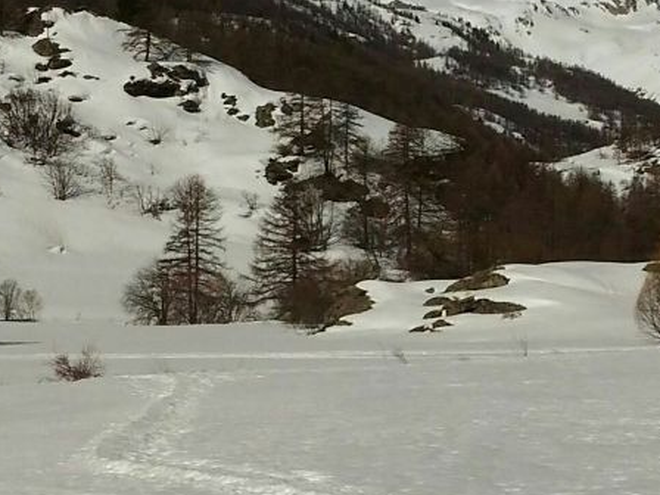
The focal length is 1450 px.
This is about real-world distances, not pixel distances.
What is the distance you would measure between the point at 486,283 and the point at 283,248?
99.7ft

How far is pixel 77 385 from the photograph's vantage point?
23.3 meters

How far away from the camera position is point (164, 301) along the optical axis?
67147mm

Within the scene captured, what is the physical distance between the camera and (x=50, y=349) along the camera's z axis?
4119 centimetres

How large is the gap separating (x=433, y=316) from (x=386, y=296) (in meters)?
3.85

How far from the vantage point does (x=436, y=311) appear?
46.9m

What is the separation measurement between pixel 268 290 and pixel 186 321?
21.9 ft

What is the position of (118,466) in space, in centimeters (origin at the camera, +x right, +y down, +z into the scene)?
(-172, 184, 1270)

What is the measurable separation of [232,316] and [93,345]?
1082 inches

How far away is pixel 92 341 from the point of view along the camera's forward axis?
148 feet

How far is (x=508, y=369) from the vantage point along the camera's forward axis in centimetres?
2297

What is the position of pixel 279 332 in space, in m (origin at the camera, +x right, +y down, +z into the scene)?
(-1.58, 2.90, 50.76)

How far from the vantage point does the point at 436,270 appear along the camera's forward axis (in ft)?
257

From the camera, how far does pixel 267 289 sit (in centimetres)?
7228

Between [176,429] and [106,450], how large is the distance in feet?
5.19

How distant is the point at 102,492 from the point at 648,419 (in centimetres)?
561

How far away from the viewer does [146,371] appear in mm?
29294

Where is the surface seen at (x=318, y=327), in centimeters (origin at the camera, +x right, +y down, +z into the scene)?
(-24, 275, 5058)
